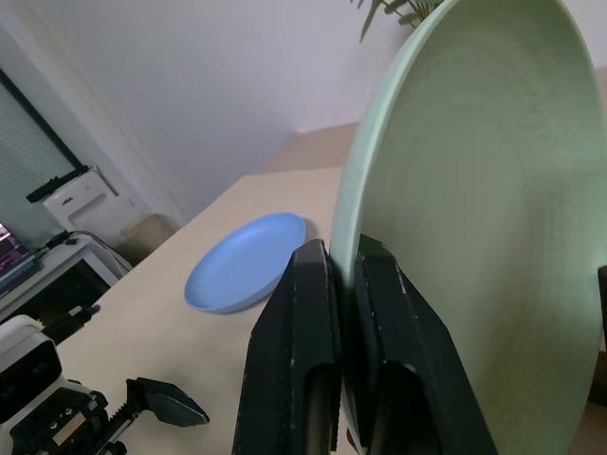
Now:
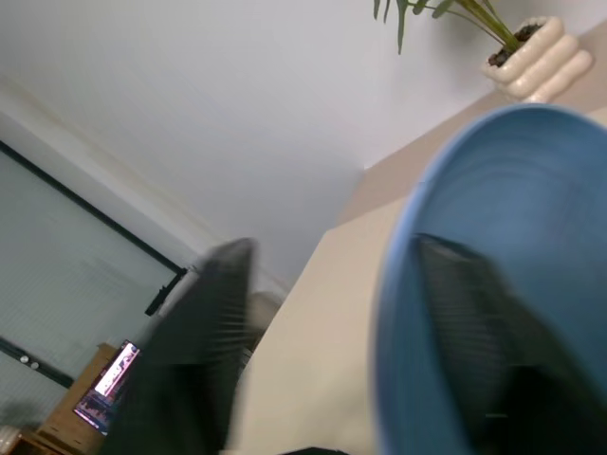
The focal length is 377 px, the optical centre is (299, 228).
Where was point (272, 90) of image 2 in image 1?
[236, 23]
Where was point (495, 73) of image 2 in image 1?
hidden
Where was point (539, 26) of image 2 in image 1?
hidden
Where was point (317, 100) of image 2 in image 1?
[275, 52]
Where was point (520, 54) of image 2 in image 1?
hidden
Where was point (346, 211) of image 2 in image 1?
[267, 165]
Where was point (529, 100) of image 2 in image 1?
hidden
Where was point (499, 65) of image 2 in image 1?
hidden
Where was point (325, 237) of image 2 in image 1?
[240, 182]
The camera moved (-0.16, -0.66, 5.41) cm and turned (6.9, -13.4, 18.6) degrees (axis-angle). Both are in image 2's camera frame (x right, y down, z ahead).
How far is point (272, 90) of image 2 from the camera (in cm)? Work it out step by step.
In image 1: (236, 23)
Lens distortion: small
Without the rotation = (236, 23) rotated by (-6.9, 13.4, -18.6) degrees = (274, 97)
Disparity in y = 97 - 90 = 7 px, too small to triangulate
Depth by eye ≈ 84.1 cm
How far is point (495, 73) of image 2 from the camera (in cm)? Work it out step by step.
In image 1: hidden, so can't triangulate
Depth by eye ≈ 48.1 cm
